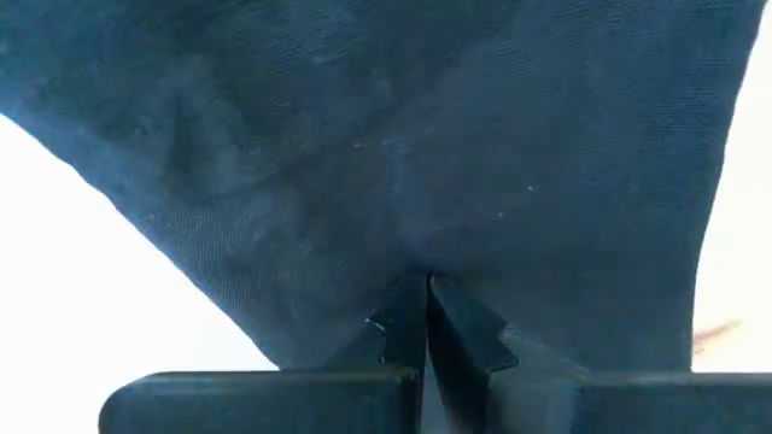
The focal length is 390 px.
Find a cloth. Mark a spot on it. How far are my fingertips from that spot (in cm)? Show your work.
Where the fingertips would meet: pixel (425, 289), depth ≈ 11.0 cm
Cloth: pixel (333, 144), depth ≈ 9.2 cm
Ahead = object depth - fingertip depth = 9.2 - 11.0 = -1.8 cm
Right of the fingertips ≈ -2.3 cm
Down from the fingertips ≈ -3.7 cm
Distance = √(ahead² + right² + down²) = √((-1.8)² + (-2.3)² + (-3.7)²) = 4.7 cm
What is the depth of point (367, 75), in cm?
8.6
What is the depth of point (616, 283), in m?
0.111
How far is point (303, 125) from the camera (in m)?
0.090
